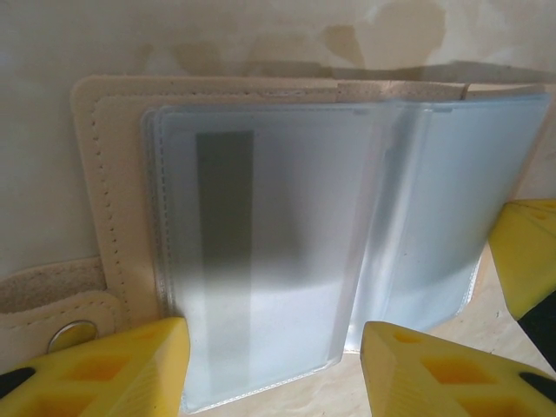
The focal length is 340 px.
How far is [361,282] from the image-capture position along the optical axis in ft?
0.383

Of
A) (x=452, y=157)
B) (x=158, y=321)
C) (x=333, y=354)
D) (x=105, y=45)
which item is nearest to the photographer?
(x=105, y=45)

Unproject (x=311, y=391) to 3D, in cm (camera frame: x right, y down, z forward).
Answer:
(1.7, 7.8, 14.7)

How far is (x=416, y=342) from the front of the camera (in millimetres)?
76

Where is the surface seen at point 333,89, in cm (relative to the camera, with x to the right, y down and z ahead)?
(1.5, -3.1, 8.6)

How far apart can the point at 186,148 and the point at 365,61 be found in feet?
0.172

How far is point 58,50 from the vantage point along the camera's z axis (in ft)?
0.204

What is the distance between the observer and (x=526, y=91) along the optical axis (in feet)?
0.397

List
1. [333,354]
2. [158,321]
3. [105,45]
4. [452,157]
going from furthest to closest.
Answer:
[333,354], [452,157], [158,321], [105,45]

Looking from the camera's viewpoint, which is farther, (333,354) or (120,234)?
(333,354)

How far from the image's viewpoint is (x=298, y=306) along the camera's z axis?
0.355ft

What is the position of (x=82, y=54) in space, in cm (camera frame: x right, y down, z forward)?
(-3.6, -3.0, 6.4)

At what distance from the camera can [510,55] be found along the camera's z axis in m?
0.111

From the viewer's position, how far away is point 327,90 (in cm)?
8.6

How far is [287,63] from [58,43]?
4.7cm

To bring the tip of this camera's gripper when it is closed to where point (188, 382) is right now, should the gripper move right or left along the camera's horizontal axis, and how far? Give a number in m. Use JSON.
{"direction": "left", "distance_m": 0.027}

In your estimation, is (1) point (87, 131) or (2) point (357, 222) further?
(2) point (357, 222)

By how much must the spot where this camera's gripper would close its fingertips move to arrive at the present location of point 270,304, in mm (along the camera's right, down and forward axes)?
(-1, -6, 9)

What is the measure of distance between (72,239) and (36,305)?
19mm

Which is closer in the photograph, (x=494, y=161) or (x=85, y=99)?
(x=85, y=99)

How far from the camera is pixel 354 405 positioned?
0.169 m

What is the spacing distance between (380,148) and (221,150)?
0.045 metres

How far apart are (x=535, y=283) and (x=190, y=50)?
0.127m

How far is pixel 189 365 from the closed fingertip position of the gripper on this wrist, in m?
0.030

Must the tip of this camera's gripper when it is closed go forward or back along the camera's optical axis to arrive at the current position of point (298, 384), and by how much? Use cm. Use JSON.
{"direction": "forward", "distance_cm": 4.7}

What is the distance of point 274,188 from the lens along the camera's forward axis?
3.39 inches
